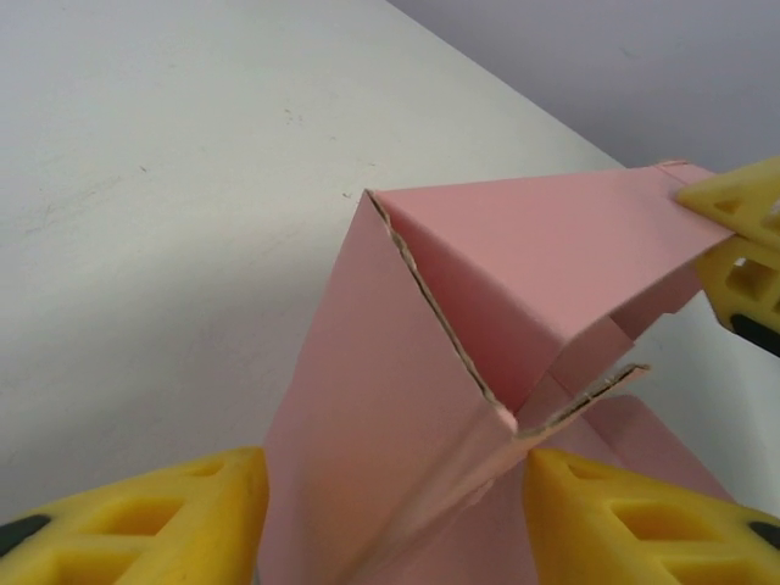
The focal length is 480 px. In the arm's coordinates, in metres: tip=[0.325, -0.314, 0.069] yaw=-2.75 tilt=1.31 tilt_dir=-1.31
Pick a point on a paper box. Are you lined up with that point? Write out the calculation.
Paper box: pixel (512, 244)
Spot straight below the gripper: (396, 469)
Gap right in the image ≈ 0.004 m
Gap up in the image ≈ 0.025 m
Image right, in the arm's axes = (cos(yaw), sin(yaw)) = (cos(-2.75), sin(-2.75)) = (-0.924, -0.382)
Image up, in the arm's axes = (-sin(yaw), cos(yaw)) = (0.382, -0.924)
Move = gap right × image right + gap up × image up = 0.004 × (-0.924, -0.382) + 0.025 × (0.382, -0.924) = (0.006, -0.025) m
Goal = tip + move = (0.325, -0.314) + (0.006, -0.025) = (0.331, -0.339) m
Distance to move = √(0.006² + (-0.025)²) = 0.026 m
Lined up (within 0.02 m)? 0.026 ≥ 0.02, so no
